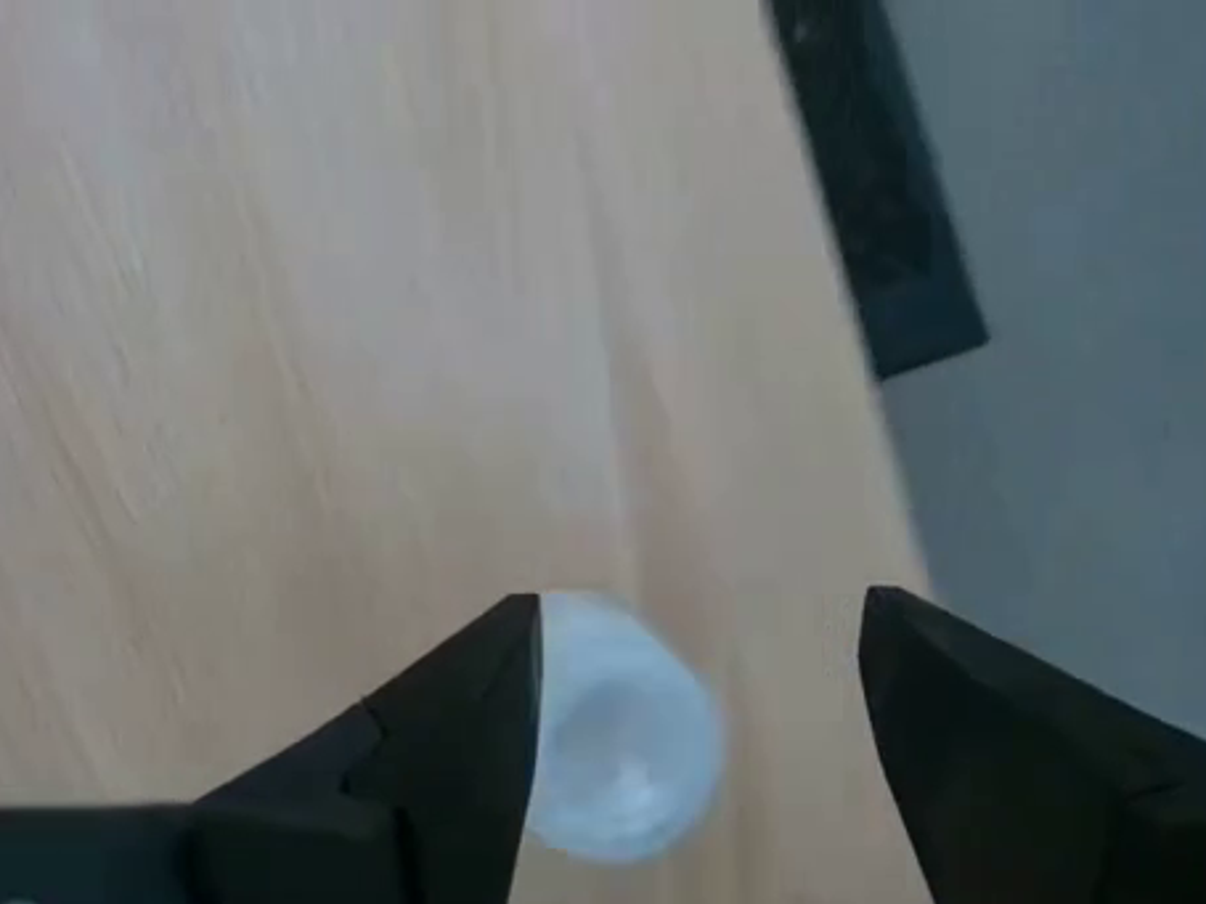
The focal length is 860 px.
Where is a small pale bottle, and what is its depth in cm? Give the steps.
Location: (616, 727)
Edge pixels: (621, 861), (638, 615)
Apparent size = √((638 - 621)² + (861 - 615)²) = 247 px
Actual size ≈ 5.1 cm
Distance from the camera = focal length · actual size / apparent size = 860 · 5.1 / 247 = 17.8 cm
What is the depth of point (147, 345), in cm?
16.7
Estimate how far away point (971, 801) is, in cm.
7.7
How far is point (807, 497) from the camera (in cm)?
19.3
